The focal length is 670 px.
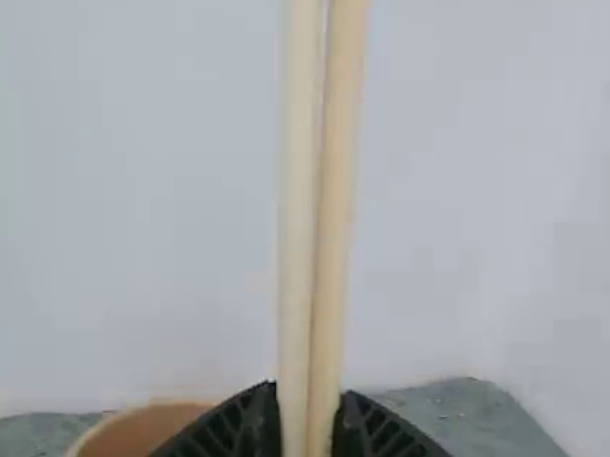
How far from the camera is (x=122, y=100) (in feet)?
1.38

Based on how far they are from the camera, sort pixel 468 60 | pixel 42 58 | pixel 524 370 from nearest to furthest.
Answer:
pixel 42 58 < pixel 468 60 < pixel 524 370

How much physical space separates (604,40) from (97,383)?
1.554ft

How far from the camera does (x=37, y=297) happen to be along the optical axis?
457 mm

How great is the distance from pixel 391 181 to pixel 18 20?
0.27m

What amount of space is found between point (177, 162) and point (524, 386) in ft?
1.27

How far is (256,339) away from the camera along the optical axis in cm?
53.5

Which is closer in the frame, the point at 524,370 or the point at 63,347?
the point at 63,347

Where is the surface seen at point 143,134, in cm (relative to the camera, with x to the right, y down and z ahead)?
(-10.1, -5.9, 43.6)

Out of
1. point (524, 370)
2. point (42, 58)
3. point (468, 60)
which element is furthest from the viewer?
point (524, 370)

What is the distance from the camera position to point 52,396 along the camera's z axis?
1.616 feet

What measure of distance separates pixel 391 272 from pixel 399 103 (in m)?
0.14

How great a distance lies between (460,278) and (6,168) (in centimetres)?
36.9

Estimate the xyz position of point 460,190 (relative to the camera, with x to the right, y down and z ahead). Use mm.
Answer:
(129, -32, 549)

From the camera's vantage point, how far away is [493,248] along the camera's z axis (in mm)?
589

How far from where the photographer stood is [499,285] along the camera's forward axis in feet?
2.00

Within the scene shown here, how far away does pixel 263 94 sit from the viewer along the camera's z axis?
0.45 m

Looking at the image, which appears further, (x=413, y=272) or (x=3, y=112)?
(x=413, y=272)

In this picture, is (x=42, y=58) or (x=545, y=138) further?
(x=545, y=138)

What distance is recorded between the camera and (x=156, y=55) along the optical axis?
1.362ft

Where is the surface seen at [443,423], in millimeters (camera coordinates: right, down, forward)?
(116, 165, 550)

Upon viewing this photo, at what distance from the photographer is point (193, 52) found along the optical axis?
16.60 inches

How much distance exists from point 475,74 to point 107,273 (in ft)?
0.99
